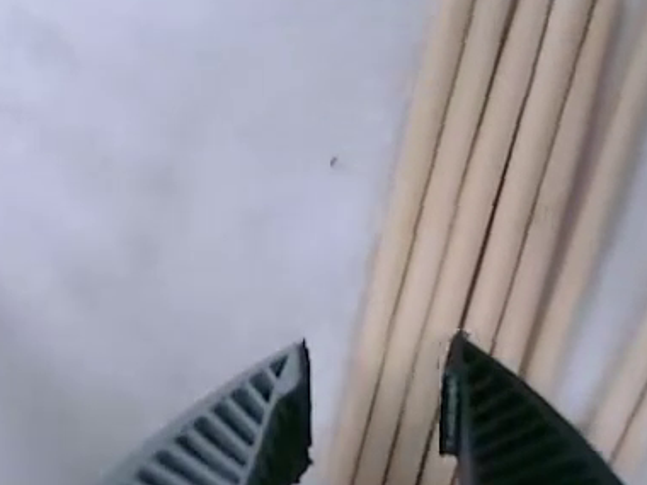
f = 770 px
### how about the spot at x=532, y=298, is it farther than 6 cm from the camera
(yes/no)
Yes

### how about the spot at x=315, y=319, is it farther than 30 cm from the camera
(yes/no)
No

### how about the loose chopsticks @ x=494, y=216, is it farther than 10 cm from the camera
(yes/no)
Yes

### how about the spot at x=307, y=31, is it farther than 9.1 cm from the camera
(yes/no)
Yes

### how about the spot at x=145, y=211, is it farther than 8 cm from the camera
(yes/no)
Yes

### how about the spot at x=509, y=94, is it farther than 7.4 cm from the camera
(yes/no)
Yes

